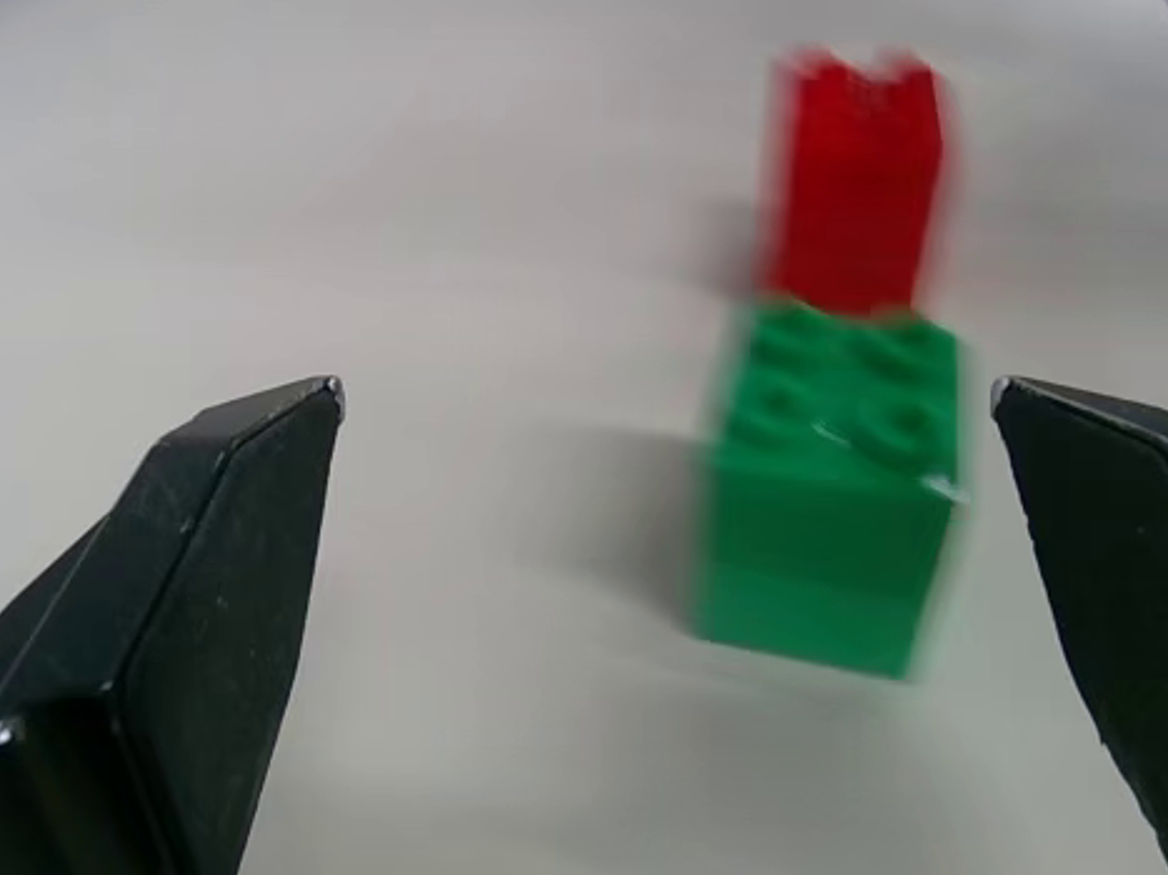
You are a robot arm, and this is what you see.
How much jaw opening does the green cube at [831, 461] require?
[A] 2.8 cm [B] 1.4 cm
A
Range to the green cube at [831, 461]?
[A] 4.3 cm [B] 7.0 cm [C] 11.4 cm
C
From the image, estimate how long the green cube at [831, 461] really is.
[A] 4.5 cm [B] 9.9 cm
A
